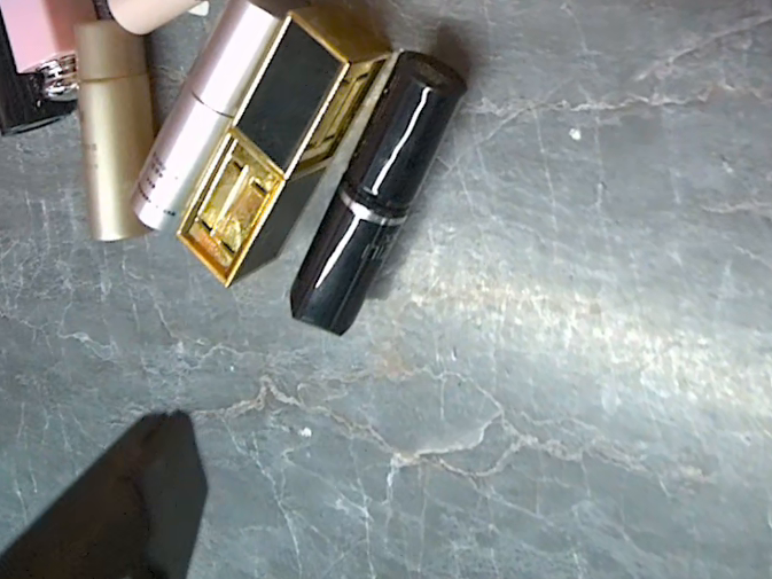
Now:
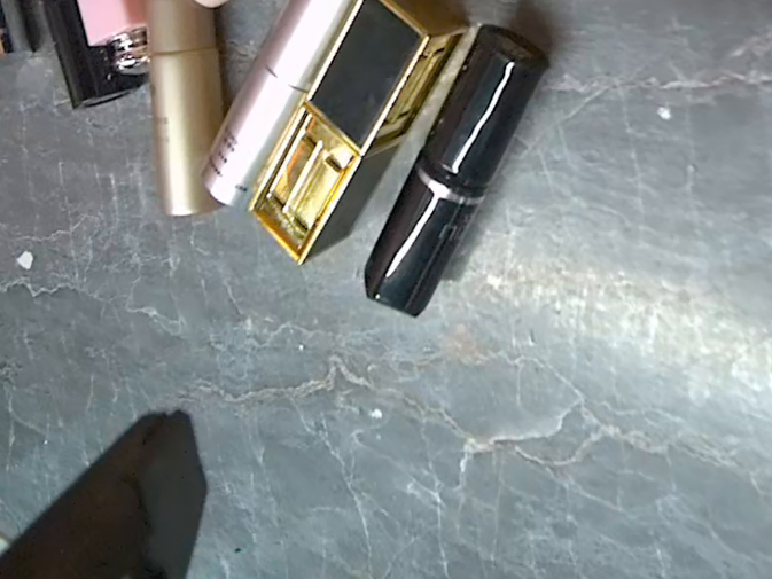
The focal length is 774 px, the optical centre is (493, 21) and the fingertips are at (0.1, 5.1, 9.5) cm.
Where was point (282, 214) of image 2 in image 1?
[209, 238]
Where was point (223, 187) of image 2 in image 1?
[151, 212]
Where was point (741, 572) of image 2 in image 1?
[652, 572]
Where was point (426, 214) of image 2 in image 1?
[347, 235]
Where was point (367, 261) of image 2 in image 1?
[293, 282]
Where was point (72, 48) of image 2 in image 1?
[2, 75]
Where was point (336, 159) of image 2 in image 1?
[262, 183]
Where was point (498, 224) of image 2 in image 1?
[421, 243]
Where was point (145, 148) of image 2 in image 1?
[75, 174]
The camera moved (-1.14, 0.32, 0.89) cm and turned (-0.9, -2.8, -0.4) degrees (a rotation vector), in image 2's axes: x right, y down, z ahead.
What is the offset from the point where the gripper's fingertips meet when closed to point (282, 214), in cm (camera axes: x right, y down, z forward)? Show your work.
Match in image 1: (209, 238)
Lens distortion: small
With the camera's turn undone = (209, 238) rotated by (0.9, 2.8, 0.4) degrees = (251, 220)
Parallax in x = 251 − 282 = -31 px
Pixels from centre = 251 − 493 = -242 px
Depth = (focal length × move right − pixels from centre × move ahead) ÷ parallax = (774 × (-1.14) − (-242) × 0.89) ÷ (-31) = (-882.36 − (-215.38)) ÷ (-31) = -666.98 ÷ (-31) = 21.5 cm
Right of the camera ≈ -5.9 cm
Down from the camera ≈ 5.0 cm
From the fingertips = (right, down, depth) − fingertips = (-5.9, 5.0, 21.5) − (0.1, 5.1, 9.5) = (-6.0, -0.1, 12.0) cm
Between the fingers? no
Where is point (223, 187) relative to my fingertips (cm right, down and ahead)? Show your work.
Match in image 1: (151, 212)
Lens distortion: small
With the camera's turn undone = (151, 212) rotated by (0.9, 2.8, 0.4) degrees = (195, 193)
Parallax in x = 195 − 223 = -28 px
Pixels from centre = 195 − 493 = -298 px
Depth = (focal length × move right − pixels from centre × move ahead) ÷ parallax = (774 × (-1.14) − (-298) × 0.89) ÷ (-28) = (-882.36 − (-265.22)) ÷ (-28) = -617.14 ÷ (-28) = 22.0 cm
Right of the camera ≈ -7.7 cm
Down from the camera ≈ 4.4 cm
From the fingertips = (right, down, depth) − fingertips = (-7.7, 4.4, 22.0) − (0.1, 5.1, 9.5) = (-7.8, -0.7, 12.5) cm
Between the fingers? no
